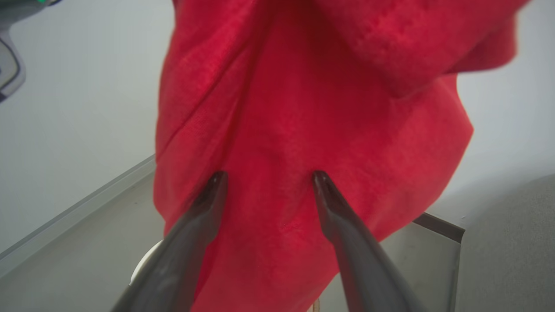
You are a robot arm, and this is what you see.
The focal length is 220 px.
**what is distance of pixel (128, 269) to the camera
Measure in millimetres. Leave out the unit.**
505

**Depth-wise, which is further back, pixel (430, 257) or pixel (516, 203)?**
pixel (430, 257)

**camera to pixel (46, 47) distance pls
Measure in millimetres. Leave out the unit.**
443

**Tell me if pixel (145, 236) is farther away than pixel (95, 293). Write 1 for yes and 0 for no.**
1

